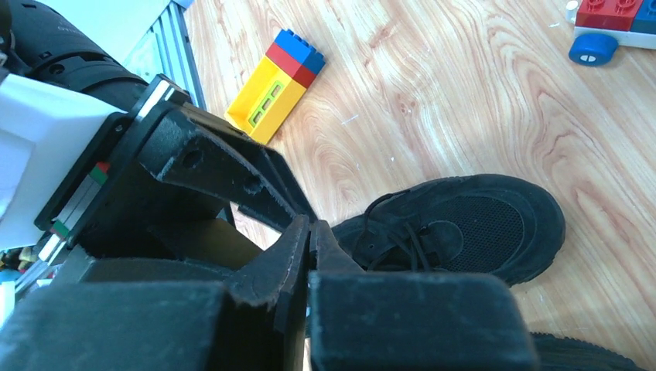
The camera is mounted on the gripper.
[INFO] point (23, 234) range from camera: 5 in
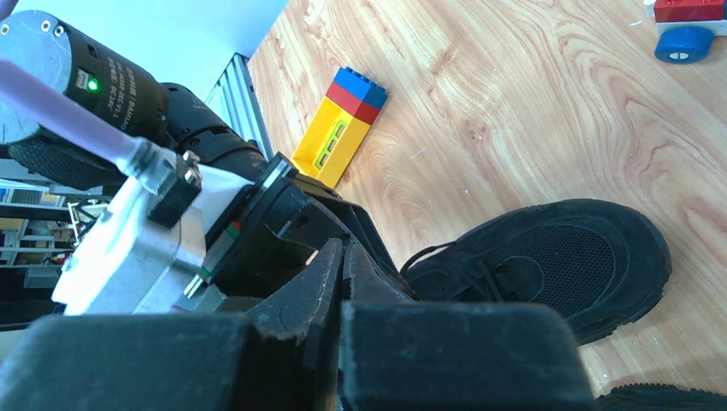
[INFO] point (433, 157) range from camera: 15 in
